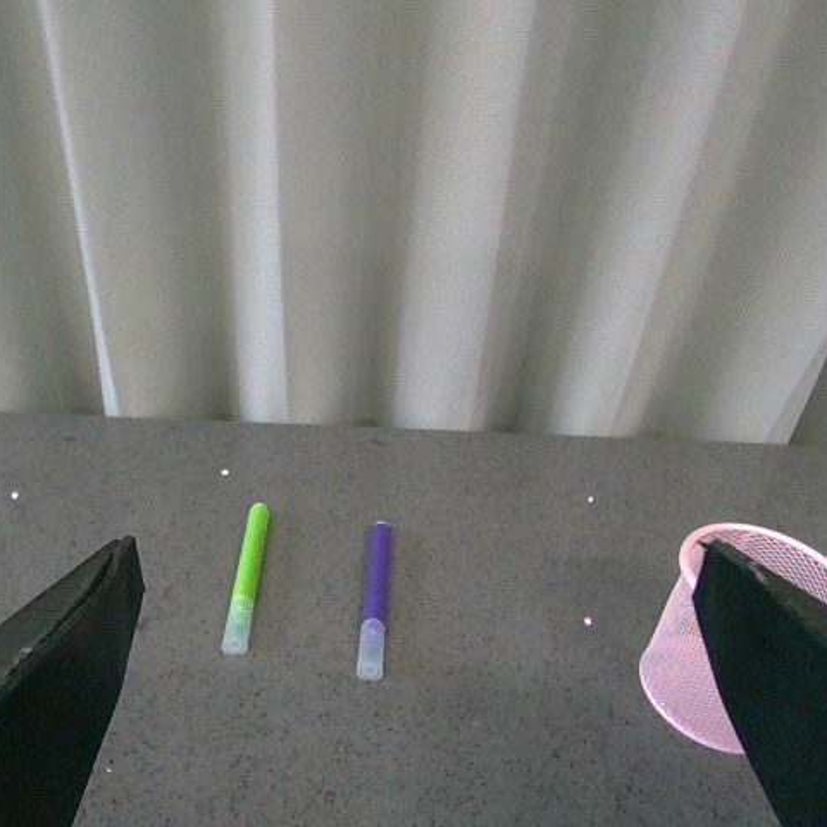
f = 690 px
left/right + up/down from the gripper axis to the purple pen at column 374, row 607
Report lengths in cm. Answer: Move 0.9 centimetres right and 26.6 centimetres down.
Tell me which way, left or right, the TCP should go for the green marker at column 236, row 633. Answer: The green marker at column 236, row 633? left.
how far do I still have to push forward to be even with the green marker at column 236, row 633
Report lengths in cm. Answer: About 23.8 centimetres.
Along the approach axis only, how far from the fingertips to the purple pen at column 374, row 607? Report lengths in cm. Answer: Something like 25.9 centimetres.
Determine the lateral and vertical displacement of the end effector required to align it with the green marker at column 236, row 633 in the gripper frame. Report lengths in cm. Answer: Move 8.1 centimetres left and 26.8 centimetres down.
